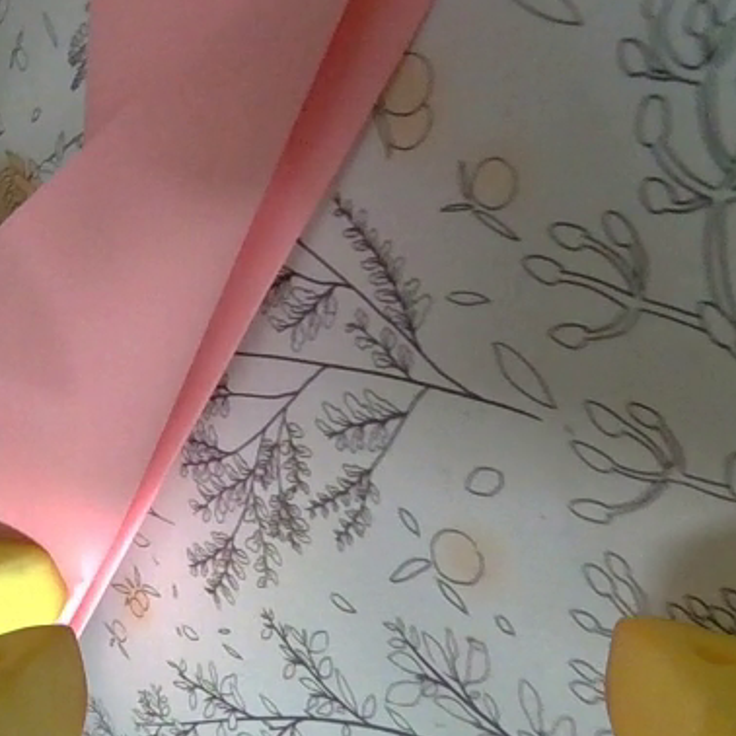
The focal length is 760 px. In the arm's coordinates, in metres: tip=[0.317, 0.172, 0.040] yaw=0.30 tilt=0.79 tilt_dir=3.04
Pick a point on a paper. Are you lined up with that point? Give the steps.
Paper: at (256, 92)
Going straight down, the gripper lands at: (472, 582)
Error right in the picture ≈ -0.035 m
Error up in the picture ≈ 0.075 m
Picture right, in the arm's axes = (cos(yaw), sin(yaw)) = (cos(0.30), sin(0.30)) = (0.955, 0.296)
Picture up, in the arm's axes = (-sin(yaw), cos(yaw)) = (-0.296, 0.955)
Move = error right * picture right + error up * picture up = -0.035 * (0.955, 0.296) + 0.075 * (-0.296, 0.955) = (-0.056, 0.061) m
Target = tip + move = (0.317, 0.172) + (-0.056, 0.061) = (0.261, 0.233) m
Length of the move = sqrt((-0.056)^2 + 0.061^2) = 0.083 m
Lined up (within 0.02 m)? 0.083 >= 0.02, so no
